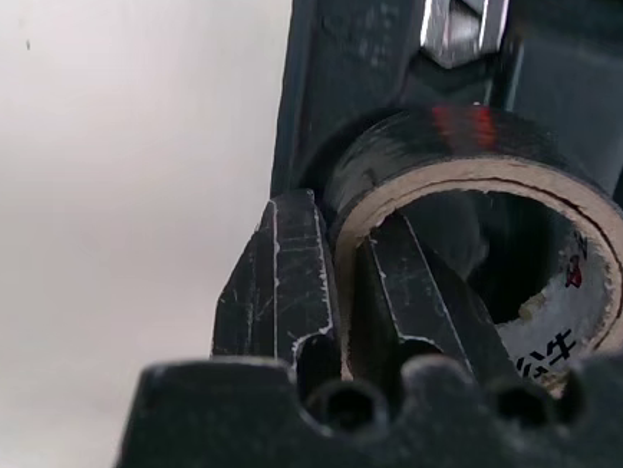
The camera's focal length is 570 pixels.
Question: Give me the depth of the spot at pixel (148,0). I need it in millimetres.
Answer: 121 mm

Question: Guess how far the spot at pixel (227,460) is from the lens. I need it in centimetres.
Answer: 5 cm

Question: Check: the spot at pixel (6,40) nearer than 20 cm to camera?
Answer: yes

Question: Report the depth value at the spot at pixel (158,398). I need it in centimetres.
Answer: 6 cm

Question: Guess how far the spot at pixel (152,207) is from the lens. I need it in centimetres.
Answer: 13 cm

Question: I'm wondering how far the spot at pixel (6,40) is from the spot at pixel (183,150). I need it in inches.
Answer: 2 in

